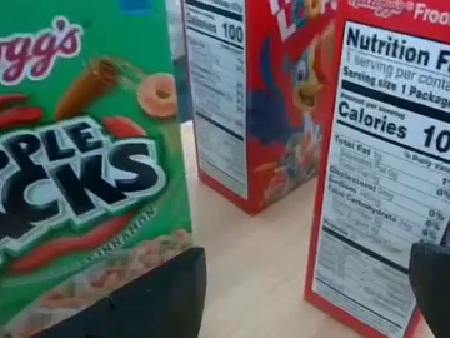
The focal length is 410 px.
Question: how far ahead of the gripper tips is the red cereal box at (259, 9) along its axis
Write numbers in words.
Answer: six centimetres

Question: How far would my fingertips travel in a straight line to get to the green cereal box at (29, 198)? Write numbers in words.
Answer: seven centimetres

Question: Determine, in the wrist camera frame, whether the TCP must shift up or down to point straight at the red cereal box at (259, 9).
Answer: up

